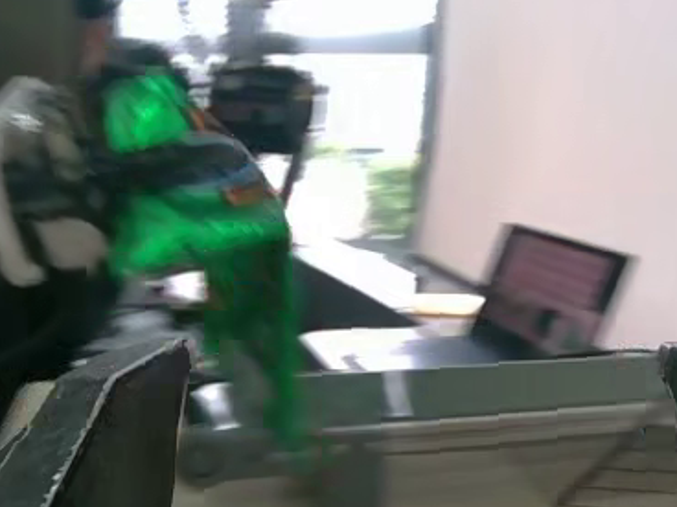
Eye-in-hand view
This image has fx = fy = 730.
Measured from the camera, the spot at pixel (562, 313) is 39.6 inches away.
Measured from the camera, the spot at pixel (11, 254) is 12.4 inches away.
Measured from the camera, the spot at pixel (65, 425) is 2.8 inches away.
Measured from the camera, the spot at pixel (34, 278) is 12.8 inches away.
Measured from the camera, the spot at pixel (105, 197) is 12.4 inches away.
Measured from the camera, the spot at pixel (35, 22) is 38.3 inches away.
